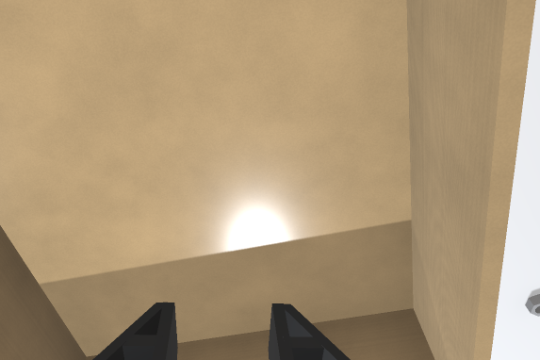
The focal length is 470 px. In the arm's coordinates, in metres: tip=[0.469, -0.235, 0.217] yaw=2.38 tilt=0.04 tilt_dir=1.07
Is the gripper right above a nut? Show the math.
Nut: at (539, 304)
Where the gripper would land: (221, 72)
Offset right in the picture ~ 0.208 m
Offset up in the picture ~ -0.162 m
Picture right, in the arm's axes = (cos(yaw), sin(yaw)) = (cos(2.38), sin(2.38)) = (-0.724, 0.690)
Picture up, in the arm's axes = (-sin(yaw), cos(yaw)) = (-0.690, -0.724)
Move = offset right * picture right + offset up * picture up = 0.208 * (-0.724, 0.690) + (-0.162) * (-0.690, -0.724) = (-0.039, 0.261) m
Target = tip + move = (0.469, -0.235) + (-0.039, 0.261) = (0.430, 0.026) m
Distance to move = sqrt((-0.039)**2 + 0.261**2) = 0.264 m
Lined up (within 0.02 m)? 0.264 >= 0.02, so no
